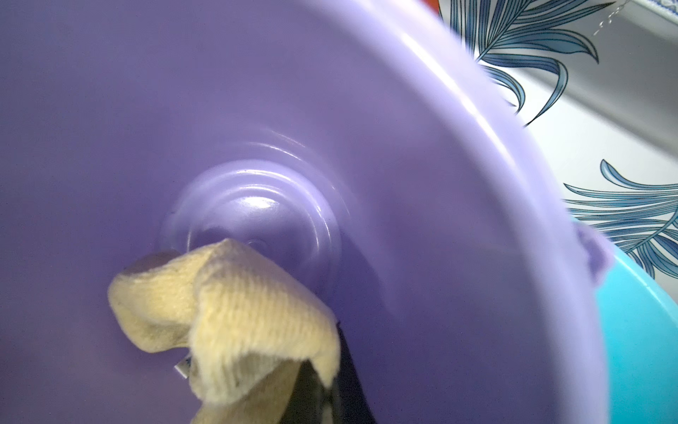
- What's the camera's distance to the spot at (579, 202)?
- ~39.0 cm
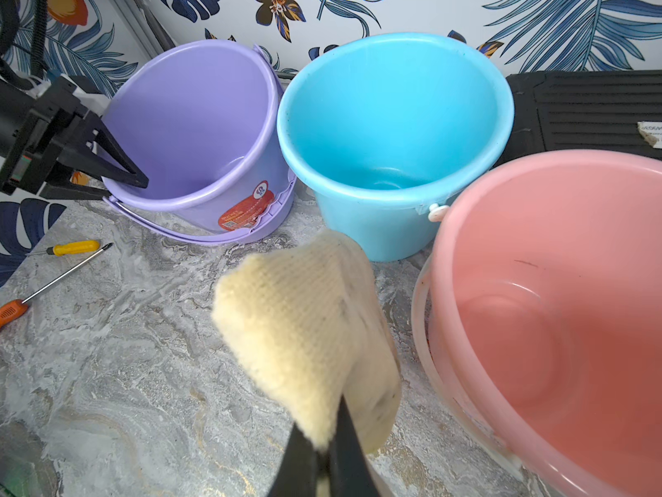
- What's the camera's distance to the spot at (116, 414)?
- ~36.2 cm
